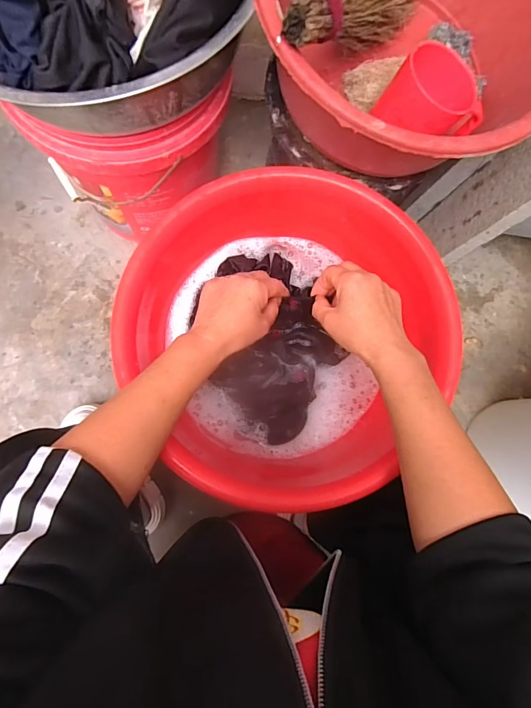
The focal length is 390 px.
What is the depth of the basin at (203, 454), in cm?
46.0
